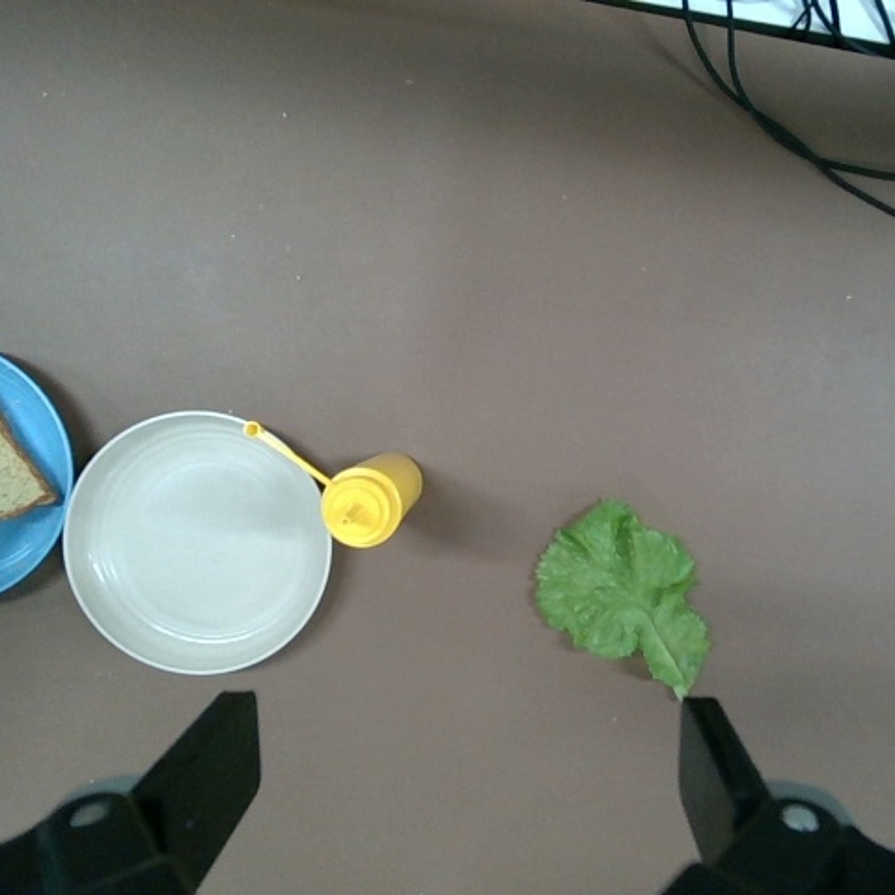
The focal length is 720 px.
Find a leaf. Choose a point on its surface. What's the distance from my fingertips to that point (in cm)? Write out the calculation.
Where the fingertips would meet: pixel (475, 713), depth ≈ 16.4 cm
Leaf: pixel (616, 578), depth ≈ 56.5 cm
Ahead = object depth − fingertip depth = 56.5 − 16.4 = 40.1 cm
Right of the fingertips ≈ 8.4 cm
Down from the fingertips ≈ 4.1 cm
Distance = √(ahead² + right² + down²) = √(40.1² + 8.4² + 4.1²) = 41.2 cm
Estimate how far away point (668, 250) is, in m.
0.563
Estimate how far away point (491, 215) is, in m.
0.556
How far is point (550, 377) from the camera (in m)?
0.565
